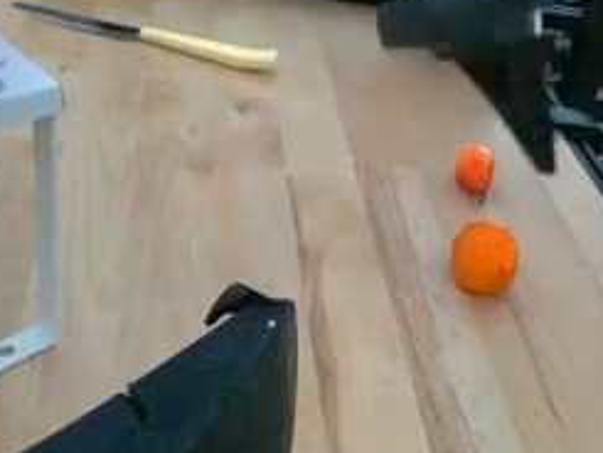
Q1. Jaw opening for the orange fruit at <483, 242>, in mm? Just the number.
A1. 35

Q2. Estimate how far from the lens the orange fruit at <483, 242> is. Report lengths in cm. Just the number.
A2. 45.5

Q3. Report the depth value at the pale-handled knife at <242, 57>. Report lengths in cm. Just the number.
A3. 61.4

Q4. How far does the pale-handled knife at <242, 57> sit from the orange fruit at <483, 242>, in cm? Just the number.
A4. 26.3

